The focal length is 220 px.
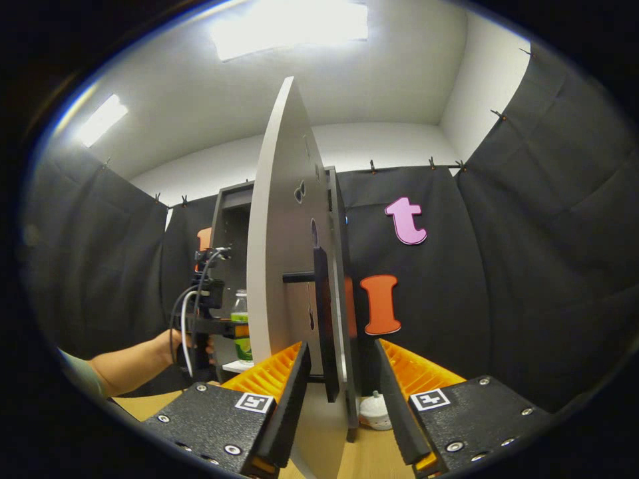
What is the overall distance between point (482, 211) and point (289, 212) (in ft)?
2.503

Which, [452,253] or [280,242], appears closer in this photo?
[280,242]

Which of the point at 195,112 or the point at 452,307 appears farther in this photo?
the point at 195,112

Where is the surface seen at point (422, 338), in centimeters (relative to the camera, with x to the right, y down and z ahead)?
(31.6, 35.5, 54.8)

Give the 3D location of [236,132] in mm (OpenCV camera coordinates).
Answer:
(-858, -1221, 1794)

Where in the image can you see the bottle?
(240, 310)

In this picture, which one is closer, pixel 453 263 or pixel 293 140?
pixel 293 140

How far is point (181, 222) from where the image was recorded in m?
0.986

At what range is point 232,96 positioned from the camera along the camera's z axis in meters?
1.332

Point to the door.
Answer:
[276,233]

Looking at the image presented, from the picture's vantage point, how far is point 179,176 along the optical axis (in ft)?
5.866

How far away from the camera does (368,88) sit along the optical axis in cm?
130.2

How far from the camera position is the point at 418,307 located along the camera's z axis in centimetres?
59.4

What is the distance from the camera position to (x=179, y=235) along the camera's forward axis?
94.8 centimetres

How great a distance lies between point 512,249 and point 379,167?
0.744 meters

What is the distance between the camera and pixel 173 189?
1724 millimetres

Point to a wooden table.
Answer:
(370,458)

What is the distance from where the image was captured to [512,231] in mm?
471

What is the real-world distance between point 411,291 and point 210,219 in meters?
0.965

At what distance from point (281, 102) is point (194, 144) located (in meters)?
2.325
